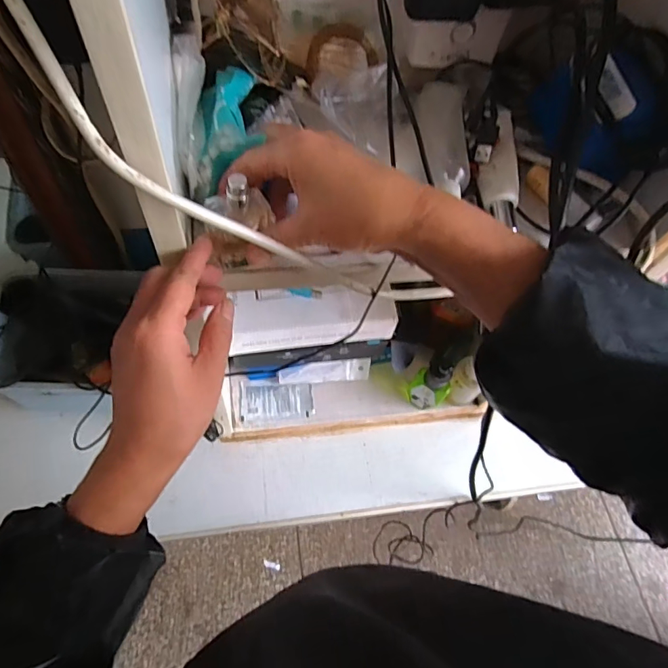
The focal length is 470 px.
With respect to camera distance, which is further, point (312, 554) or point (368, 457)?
point (312, 554)

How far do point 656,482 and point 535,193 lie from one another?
0.247 m

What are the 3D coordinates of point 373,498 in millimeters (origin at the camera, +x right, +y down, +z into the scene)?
(51, 217, 622)

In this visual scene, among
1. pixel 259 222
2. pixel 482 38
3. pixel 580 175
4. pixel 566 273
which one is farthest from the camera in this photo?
pixel 482 38

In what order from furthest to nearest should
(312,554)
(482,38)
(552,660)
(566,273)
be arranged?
(312,554), (482,38), (566,273), (552,660)

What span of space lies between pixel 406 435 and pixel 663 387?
0.469 m

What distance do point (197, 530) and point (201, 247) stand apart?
42.5 cm

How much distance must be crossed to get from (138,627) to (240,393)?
857mm

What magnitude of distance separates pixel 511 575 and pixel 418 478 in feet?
2.815

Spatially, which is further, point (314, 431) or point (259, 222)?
point (314, 431)

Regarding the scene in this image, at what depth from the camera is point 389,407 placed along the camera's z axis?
0.684 metres

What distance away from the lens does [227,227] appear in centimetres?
27.4

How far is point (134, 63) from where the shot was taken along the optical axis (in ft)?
0.644

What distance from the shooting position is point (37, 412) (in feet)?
1.938

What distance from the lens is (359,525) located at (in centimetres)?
129.7

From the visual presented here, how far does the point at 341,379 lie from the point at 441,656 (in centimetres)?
48.4

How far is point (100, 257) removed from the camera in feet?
1.905

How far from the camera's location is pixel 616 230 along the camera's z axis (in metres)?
0.381

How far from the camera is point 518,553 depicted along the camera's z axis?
1.317 meters

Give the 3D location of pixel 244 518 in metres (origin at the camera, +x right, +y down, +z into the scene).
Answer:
(-0.114, 0.235, 0.594)

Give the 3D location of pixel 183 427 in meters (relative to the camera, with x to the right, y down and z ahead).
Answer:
(-0.086, 0.054, 0.265)

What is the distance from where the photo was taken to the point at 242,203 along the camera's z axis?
299 millimetres

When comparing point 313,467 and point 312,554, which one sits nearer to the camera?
point 313,467
